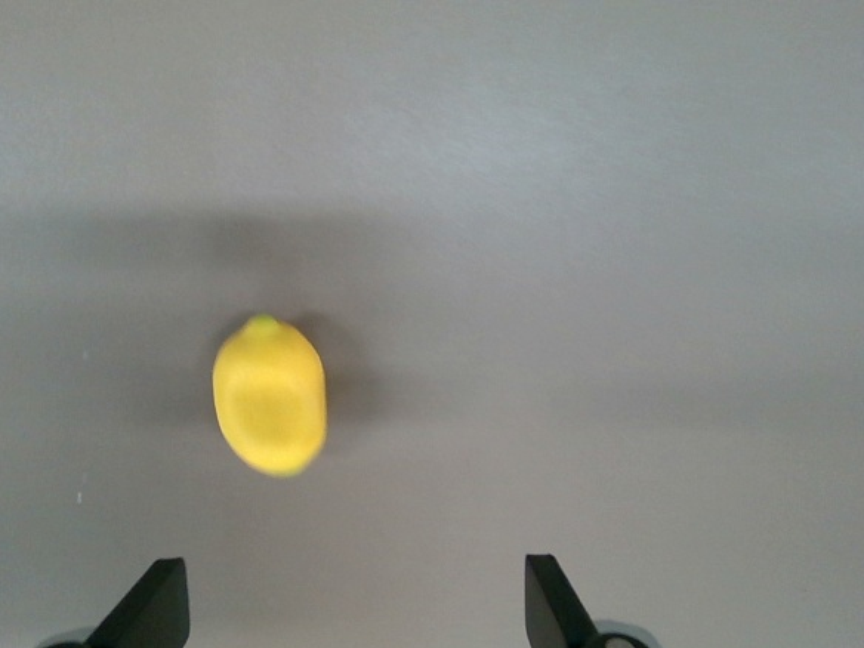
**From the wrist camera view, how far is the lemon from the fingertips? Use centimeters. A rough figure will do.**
16

